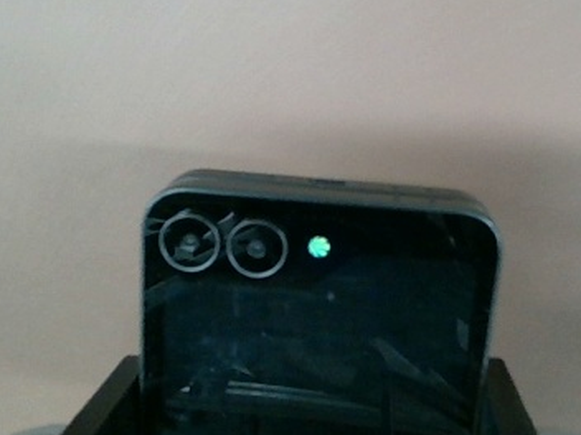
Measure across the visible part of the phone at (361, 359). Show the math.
Actual size ~ 7.2 cm
Opposite edges: (142, 354), (486, 362)
Apparent size = sqrt((486 - 142)**2 + (362 - 354)**2) = 344 px
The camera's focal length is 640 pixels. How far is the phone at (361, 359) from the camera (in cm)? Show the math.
Distance from the camera = focal length * actual size / apparent size = 640 * 7.2 / 344 = 13.4 cm
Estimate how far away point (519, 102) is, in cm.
20.6
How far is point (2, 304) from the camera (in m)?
0.22
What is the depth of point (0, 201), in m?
0.21
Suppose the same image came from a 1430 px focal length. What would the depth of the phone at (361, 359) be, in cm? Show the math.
Distance from the camera = focal length * actual size / apparent size = 1430 * 7.2 / 344 = 29.9 cm
